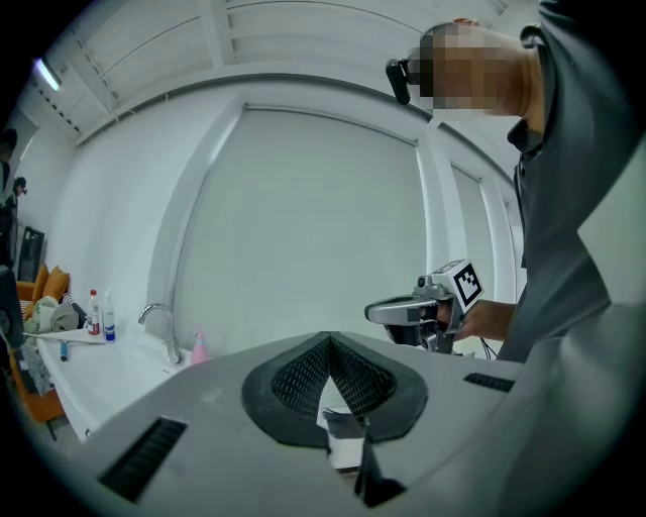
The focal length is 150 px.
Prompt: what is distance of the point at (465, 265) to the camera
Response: In this image, the depth of the point at (465, 265) is roughly 0.186 m.

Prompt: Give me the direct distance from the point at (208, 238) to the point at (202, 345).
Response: As the crow flies, the point at (208, 238) to the point at (202, 345) is 0.562 m.

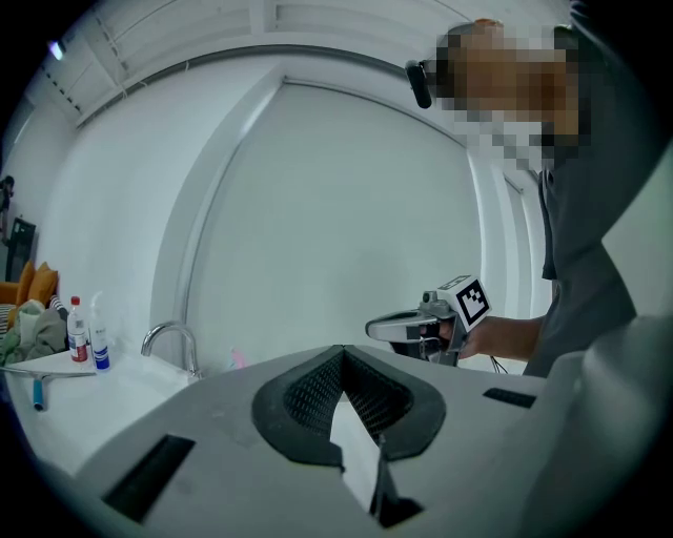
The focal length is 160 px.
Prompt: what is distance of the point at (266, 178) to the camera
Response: In this image, the depth of the point at (266, 178) is roughly 0.627 m.

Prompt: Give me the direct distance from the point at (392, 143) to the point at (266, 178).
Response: As the crow flies, the point at (392, 143) to the point at (266, 178) is 0.746 m.

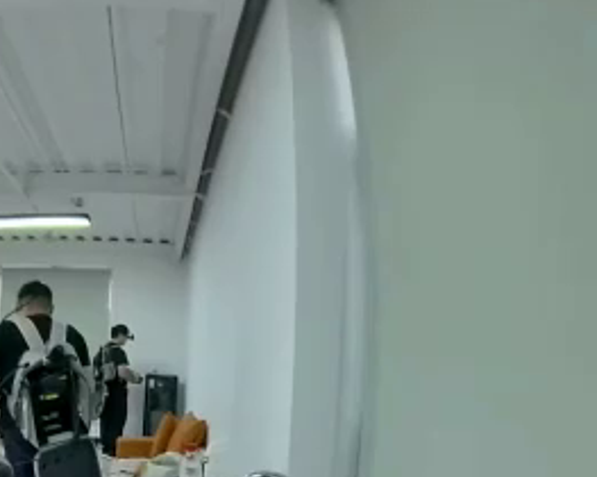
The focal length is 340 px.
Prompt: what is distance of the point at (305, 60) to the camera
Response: In this image, the depth of the point at (305, 60) is roughly 1.108 m.

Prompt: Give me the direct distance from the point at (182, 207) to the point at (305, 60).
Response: As the crow flies, the point at (182, 207) to the point at (305, 60) is 2.454 m.

